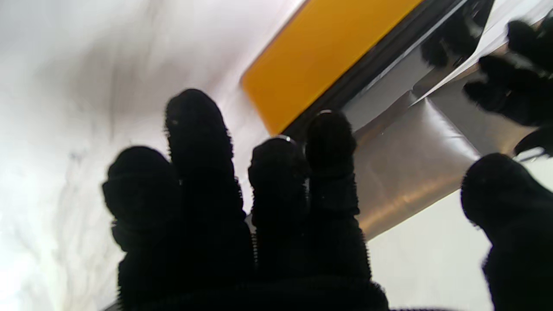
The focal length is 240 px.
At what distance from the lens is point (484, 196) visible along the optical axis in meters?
0.08

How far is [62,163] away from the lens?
6.75 inches

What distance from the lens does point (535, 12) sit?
16.72 inches

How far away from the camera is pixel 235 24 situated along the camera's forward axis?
0.503 ft

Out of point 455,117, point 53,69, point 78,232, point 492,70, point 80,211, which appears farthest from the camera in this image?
point 455,117

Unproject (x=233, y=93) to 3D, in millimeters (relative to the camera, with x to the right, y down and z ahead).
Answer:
(-36, -54, 203)

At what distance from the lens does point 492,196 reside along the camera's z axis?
7.8 centimetres

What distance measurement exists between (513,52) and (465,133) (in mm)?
331

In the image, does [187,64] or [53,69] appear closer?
[53,69]

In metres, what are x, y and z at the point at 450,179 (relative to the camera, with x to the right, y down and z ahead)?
(0.343, 0.045, 0.459)

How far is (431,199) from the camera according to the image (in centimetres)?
45.6

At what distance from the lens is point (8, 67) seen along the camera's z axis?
4.35 inches

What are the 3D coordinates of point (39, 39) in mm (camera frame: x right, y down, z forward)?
(-111, -55, 109)

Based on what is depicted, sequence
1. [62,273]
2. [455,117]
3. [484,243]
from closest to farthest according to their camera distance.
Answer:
[62,273], [484,243], [455,117]

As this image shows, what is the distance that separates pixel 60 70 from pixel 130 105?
42 mm

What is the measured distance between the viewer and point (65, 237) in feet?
0.81

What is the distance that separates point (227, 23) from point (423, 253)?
1.613 ft

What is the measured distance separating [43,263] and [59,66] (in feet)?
0.90

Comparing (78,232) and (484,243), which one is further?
(484,243)

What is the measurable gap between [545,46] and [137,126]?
13.36 inches

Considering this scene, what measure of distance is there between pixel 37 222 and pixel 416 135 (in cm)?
59.9

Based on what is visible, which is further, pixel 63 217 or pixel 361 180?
pixel 361 180

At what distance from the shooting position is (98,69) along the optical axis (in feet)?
0.43
